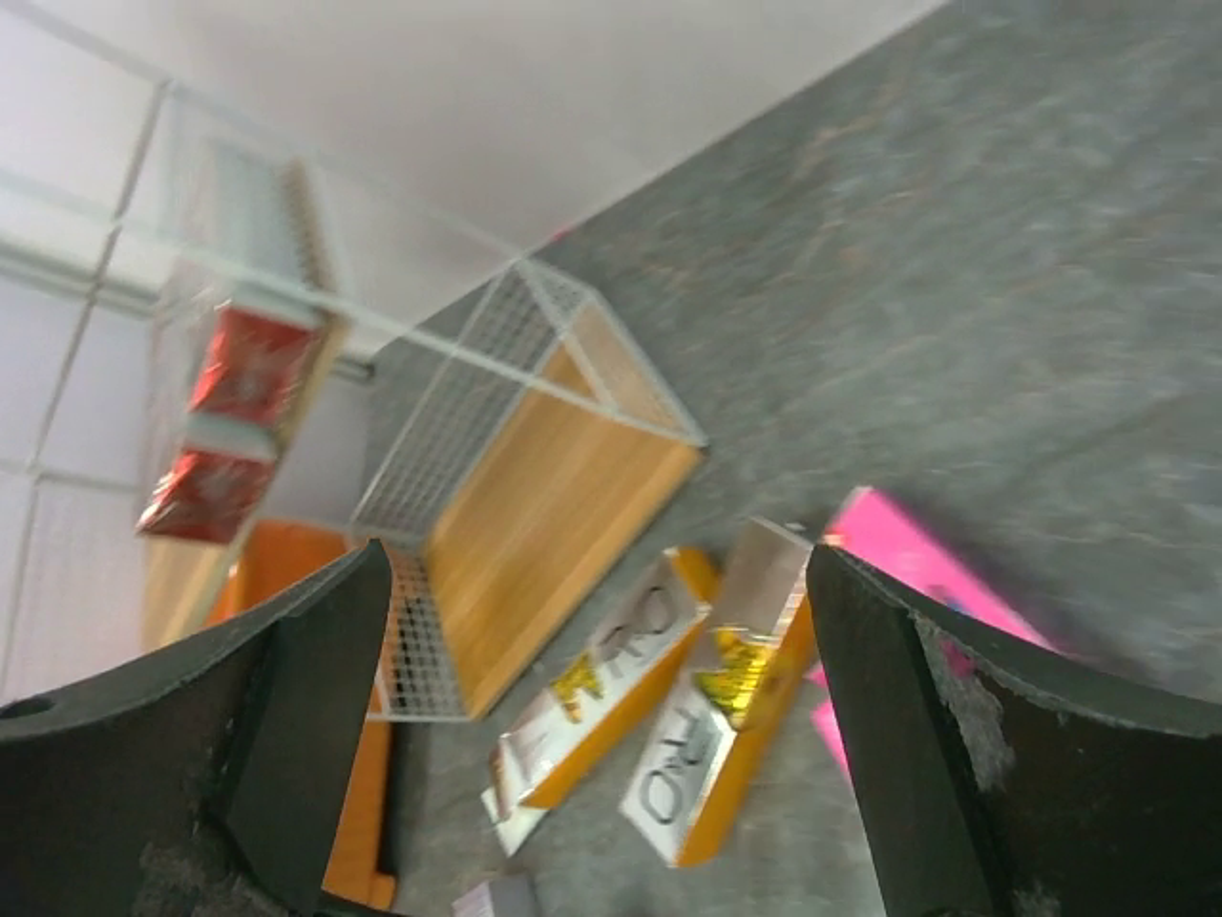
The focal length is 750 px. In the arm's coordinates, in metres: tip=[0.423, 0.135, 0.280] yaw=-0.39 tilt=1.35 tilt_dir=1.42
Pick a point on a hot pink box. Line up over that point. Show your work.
Hot pink box: pixel (871, 530)
Going straight down, the gripper lands at: (1044, 667)
Error right in the image ≈ -0.052 m
Error up in the image ≈ 0.065 m
Image right, in the arm's axes = (cos(yaw), sin(yaw)) = (cos(-0.39), sin(-0.39)) = (0.925, -0.380)
Image up, in the arm's axes = (-sin(yaw), cos(yaw)) = (0.380, 0.925)
Move = error right * image right + error up * image up = -0.052 * (0.925, -0.380) + 0.065 * (0.380, 0.925) = (-0.023, 0.080) m
Target = tip + move = (0.423, 0.135) + (-0.023, 0.080) = (0.400, 0.215) m
Length of the move = sqrt((-0.023)^2 + 0.080^2) = 0.083 m
Lined up before the move (within 0.02 m)? 0.083 >= 0.02, so no
